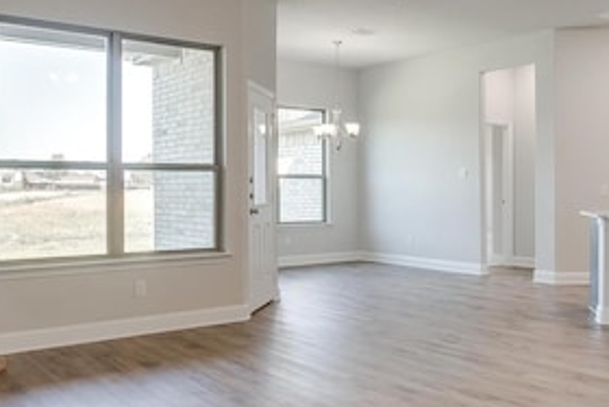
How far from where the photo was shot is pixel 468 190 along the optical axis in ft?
29.0

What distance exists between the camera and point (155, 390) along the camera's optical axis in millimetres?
4092

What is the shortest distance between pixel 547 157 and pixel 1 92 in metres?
5.71

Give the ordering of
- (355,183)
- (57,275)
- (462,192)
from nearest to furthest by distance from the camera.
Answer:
(57,275) → (462,192) → (355,183)

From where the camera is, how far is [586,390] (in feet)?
12.0

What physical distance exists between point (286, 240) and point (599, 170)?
4589mm

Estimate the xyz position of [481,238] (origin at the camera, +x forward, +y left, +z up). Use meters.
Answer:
(8.67, -2.38, -0.46)

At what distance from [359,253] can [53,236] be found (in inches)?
235

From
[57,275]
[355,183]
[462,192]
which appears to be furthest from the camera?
[355,183]

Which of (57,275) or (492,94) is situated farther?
(492,94)

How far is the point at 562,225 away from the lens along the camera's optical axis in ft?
25.2

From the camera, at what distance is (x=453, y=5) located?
6.87 m

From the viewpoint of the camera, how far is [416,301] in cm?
681

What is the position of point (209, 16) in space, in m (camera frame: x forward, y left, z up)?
(5.95, 0.77, 1.61)

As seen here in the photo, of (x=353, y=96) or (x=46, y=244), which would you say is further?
(x=353, y=96)

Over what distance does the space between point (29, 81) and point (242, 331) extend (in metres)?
2.50

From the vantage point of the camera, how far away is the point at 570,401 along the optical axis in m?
3.48

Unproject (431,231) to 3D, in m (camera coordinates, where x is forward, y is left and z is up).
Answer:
(9.40, -1.85, -0.40)

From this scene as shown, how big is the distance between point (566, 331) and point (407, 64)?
5642mm

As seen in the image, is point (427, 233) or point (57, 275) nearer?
point (57, 275)

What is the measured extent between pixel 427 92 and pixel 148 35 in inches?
192

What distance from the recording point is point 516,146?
32.0ft

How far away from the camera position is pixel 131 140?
573 cm
